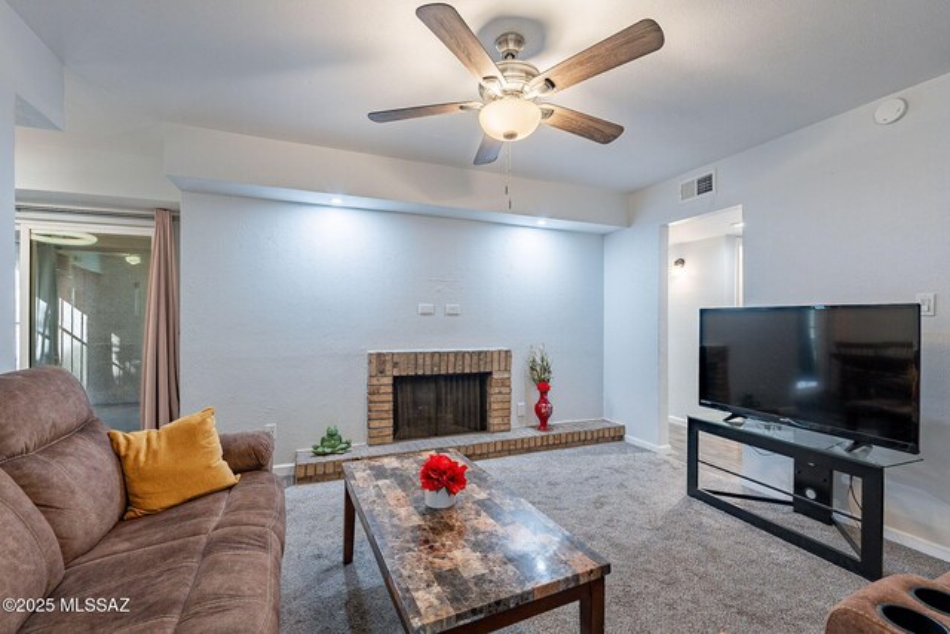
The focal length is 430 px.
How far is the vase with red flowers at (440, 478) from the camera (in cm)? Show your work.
Edges: (443, 452), (443, 509)
Physical span ~ 23.2 cm
Span in pixels = 509 - 452 = 57 px
Distance from the camera = focal length * physical span / span in pixels = 430 * 23.2 / 57 = 175.0 cm
